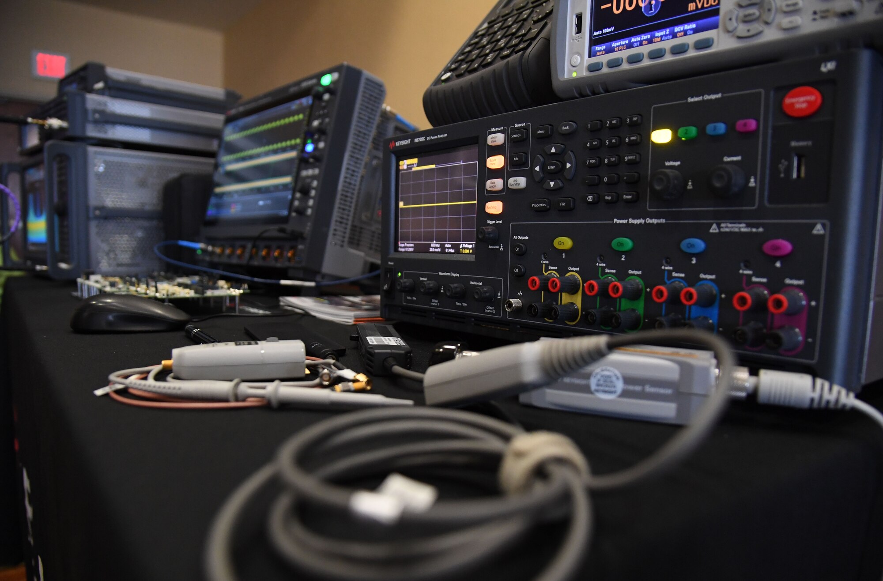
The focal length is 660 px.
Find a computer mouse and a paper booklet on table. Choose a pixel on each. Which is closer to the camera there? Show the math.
Computer mouse: pixel (126, 315), depth ≈ 63.2 cm
Paper booklet on table: pixel (338, 307), depth ≈ 78.7 cm
Depths: 63.2 < 78.7
Closer to the camera: computer mouse
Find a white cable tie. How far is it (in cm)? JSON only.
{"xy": [535, 457], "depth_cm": 27.5}
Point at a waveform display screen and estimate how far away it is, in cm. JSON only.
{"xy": [258, 164], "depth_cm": 109.7}
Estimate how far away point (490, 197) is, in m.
0.571
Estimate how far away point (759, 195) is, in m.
0.421
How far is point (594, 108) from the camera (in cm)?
49.7
